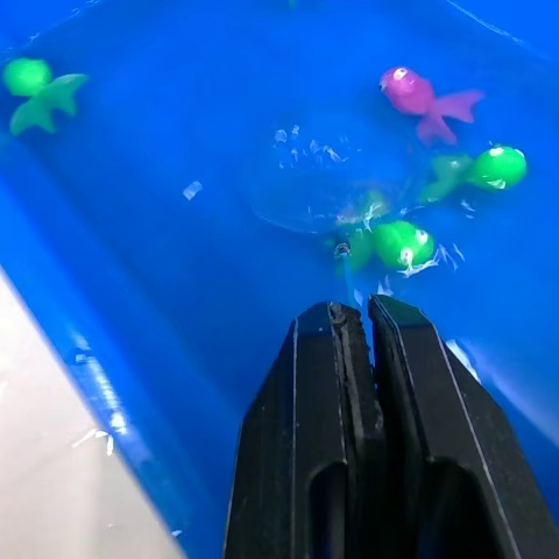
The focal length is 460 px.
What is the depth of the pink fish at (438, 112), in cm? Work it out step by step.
Real size: about 3.3 cm
Opposite edges: (388, 97), (470, 122)
Size in pixels = sqrt((470 - 388)^2 + (122 - 97)^2) = 86 px
Depth = focal length * real size / size in pixels = 460 * 3.3 / 86 = 17.7 cm
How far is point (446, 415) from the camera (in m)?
0.06
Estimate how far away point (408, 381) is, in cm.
6.5
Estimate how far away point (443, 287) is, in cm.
15.2
